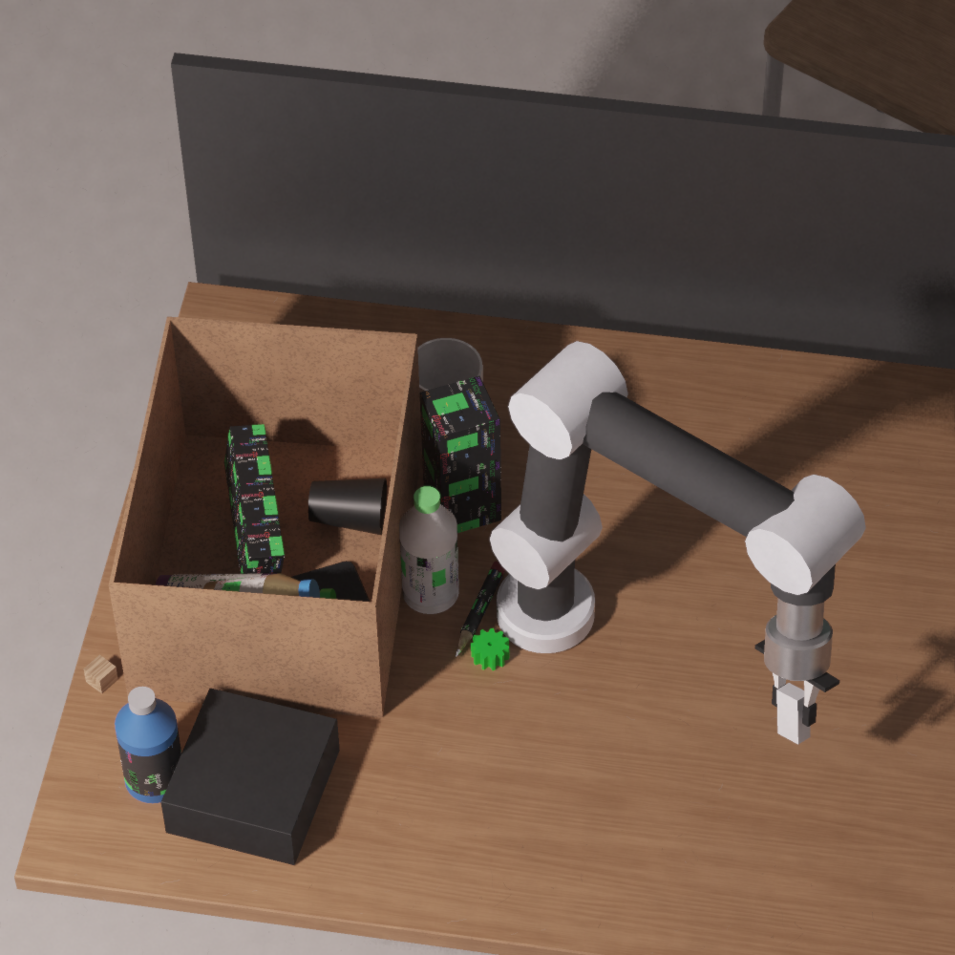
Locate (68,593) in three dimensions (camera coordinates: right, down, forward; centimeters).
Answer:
(-62.2, 17.6, 493.2)

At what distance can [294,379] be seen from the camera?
3.926m

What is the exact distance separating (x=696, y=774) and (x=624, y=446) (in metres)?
0.455

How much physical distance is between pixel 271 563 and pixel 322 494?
0.129m

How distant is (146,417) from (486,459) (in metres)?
0.405

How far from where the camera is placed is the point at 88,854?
3.660m

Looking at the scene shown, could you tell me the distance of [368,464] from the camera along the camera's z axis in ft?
13.123

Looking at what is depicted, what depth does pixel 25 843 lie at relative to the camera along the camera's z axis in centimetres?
366.9

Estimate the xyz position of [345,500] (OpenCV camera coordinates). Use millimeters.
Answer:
(-158, 28, 3889)

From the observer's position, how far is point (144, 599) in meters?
3.633

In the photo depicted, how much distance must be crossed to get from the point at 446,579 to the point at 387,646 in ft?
0.381

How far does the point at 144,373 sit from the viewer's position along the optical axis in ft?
17.065

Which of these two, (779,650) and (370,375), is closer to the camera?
(779,650)

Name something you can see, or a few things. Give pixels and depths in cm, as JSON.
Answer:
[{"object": "block", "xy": [791, 713], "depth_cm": 359.4}, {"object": "box", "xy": [462, 451], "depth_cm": 381.6}]

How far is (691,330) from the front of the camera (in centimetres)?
421.8

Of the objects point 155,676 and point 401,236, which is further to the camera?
point 401,236

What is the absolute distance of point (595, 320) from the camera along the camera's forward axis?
13.888 ft
